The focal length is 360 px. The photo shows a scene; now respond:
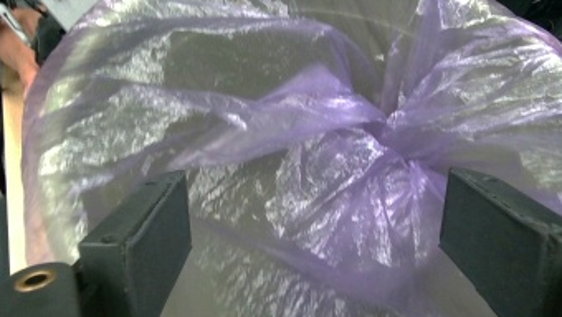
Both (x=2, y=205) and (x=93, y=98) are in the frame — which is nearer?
(x=93, y=98)

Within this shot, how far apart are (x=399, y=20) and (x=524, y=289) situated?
0.17 meters

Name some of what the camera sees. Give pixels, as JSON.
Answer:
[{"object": "thin purple plastic liner", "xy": [331, 169]}]

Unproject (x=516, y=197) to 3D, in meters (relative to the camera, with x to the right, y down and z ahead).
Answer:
(0.053, 0.009, 0.079)

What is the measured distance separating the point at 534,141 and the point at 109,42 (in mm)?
169

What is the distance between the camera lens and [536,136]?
0.485ft

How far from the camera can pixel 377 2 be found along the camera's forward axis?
199 millimetres

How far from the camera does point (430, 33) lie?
0.611 feet

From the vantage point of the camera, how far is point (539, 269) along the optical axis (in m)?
0.07

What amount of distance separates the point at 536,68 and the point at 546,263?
128mm

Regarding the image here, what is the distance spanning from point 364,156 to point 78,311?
0.470 feet

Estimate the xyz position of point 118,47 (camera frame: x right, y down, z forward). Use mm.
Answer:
(-56, -39, 125)

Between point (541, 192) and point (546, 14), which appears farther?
point (546, 14)

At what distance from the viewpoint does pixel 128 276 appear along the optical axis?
6.3 cm

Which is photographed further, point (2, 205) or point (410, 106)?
point (2, 205)

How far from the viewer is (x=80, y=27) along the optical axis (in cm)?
13.3

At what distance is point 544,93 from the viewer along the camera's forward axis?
6.00 inches

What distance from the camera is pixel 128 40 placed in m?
0.13
